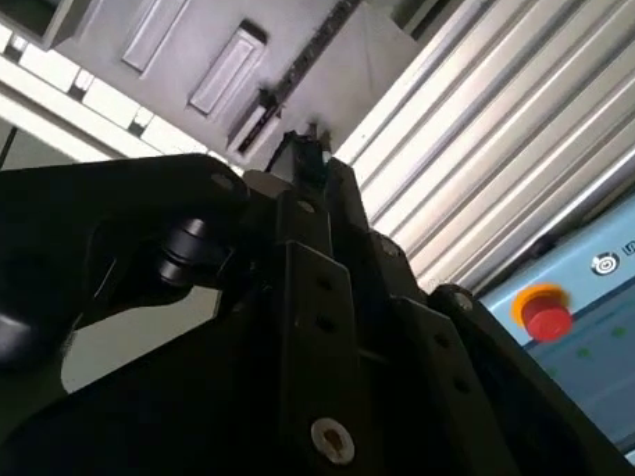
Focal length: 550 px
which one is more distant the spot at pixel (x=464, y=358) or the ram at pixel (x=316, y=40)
The ram at pixel (x=316, y=40) sits farther back.
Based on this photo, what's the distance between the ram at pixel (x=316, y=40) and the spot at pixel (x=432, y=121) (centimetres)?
Roughly 8.9 centimeters in a straight line.
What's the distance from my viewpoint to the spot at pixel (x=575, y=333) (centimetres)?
Around 39.6 centimeters.
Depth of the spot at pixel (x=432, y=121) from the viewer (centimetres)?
The depth is 33.3 centimeters.
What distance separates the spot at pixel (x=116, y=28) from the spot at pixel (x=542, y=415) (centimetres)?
~27.8 centimeters
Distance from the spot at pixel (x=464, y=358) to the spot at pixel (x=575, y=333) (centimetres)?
The distance is about 34.4 centimeters.
